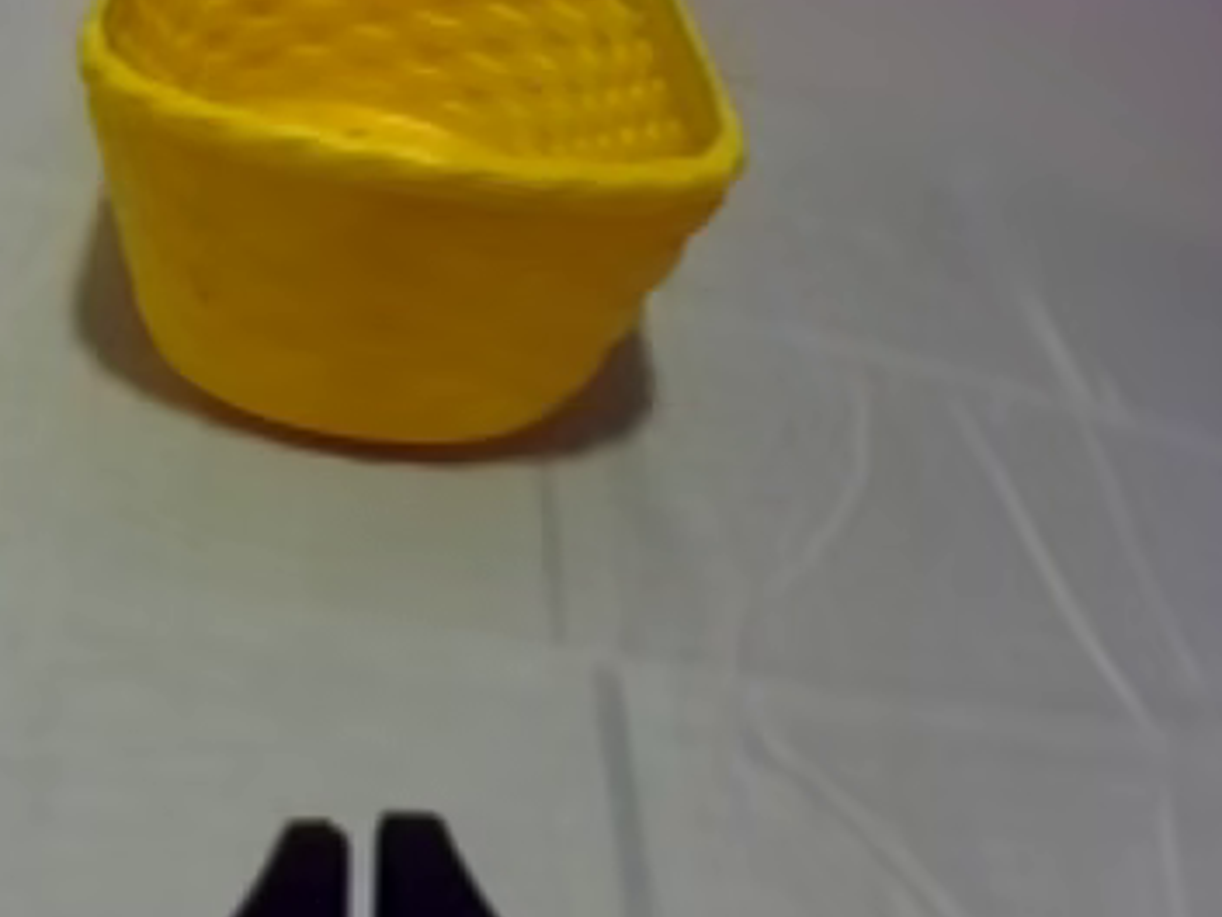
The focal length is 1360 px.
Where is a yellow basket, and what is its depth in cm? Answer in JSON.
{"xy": [387, 286], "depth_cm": 32.8}
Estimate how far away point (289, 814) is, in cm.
30.2
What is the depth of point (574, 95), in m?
0.462
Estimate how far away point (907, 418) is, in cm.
46.4
